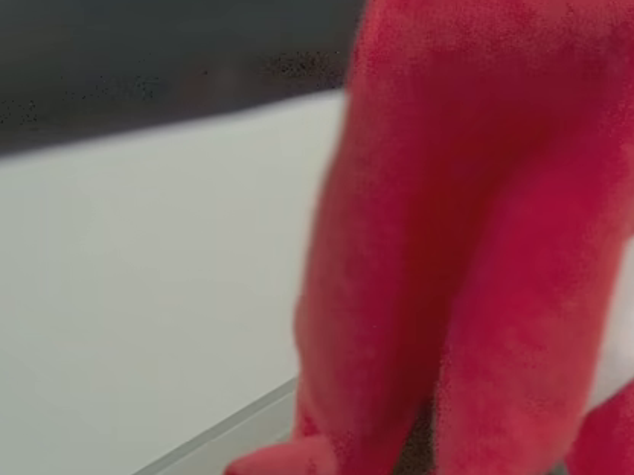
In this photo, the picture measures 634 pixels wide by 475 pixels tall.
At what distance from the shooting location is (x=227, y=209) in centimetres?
60.3

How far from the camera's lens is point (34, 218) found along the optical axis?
1.773ft

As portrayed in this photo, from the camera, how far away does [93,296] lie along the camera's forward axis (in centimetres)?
57.1

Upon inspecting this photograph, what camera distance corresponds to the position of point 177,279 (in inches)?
23.52

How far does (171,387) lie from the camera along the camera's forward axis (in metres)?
0.617

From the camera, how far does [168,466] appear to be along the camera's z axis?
0.635 m
